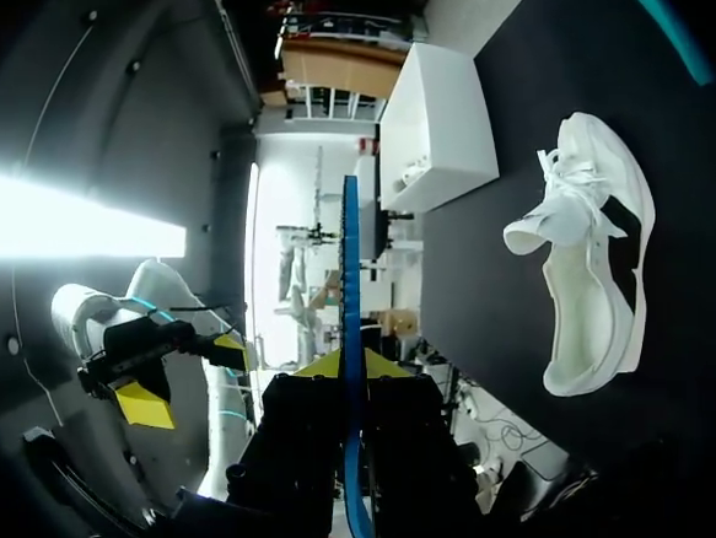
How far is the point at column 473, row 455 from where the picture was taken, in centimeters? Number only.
136.9

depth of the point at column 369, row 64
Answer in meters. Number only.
2.473

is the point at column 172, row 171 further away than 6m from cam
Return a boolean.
False

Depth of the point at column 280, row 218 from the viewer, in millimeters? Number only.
4554

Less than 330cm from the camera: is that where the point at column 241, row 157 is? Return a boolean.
False

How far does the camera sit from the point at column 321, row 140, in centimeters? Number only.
463.5

